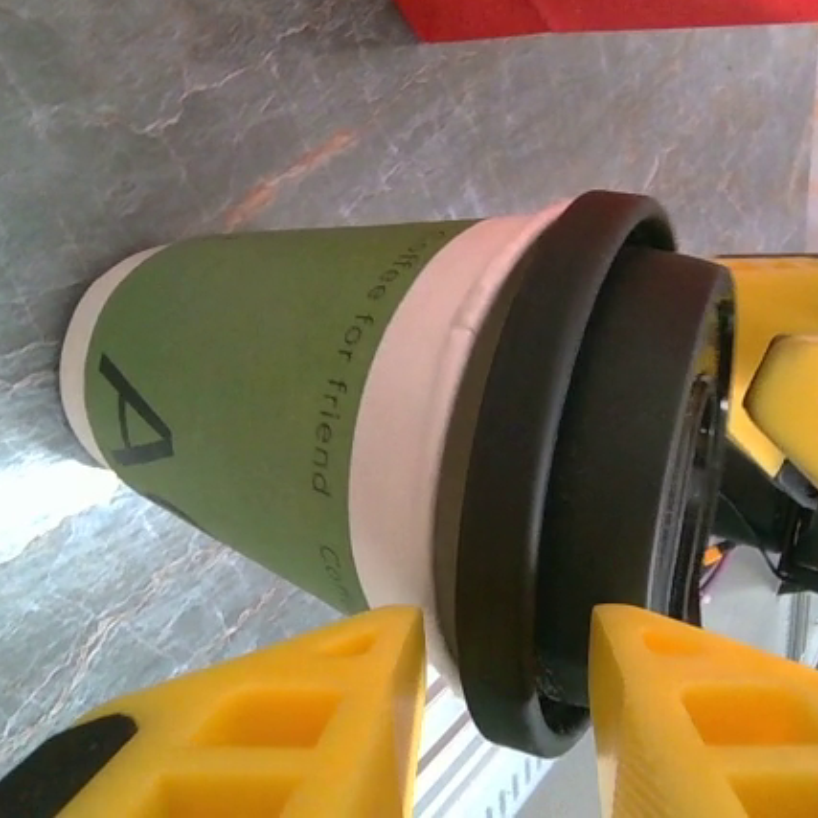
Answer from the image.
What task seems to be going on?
A gripper seems to be reaching for a paper coffee cup.
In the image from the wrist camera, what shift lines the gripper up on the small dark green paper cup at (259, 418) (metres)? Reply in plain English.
Needs 0.038 metres left and 0.014 metres up to point at the small dark green paper cup at (259, 418).
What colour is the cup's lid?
The cup's lid is black.
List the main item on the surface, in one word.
Cup
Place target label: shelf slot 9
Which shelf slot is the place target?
The place target is shelf slot 9.
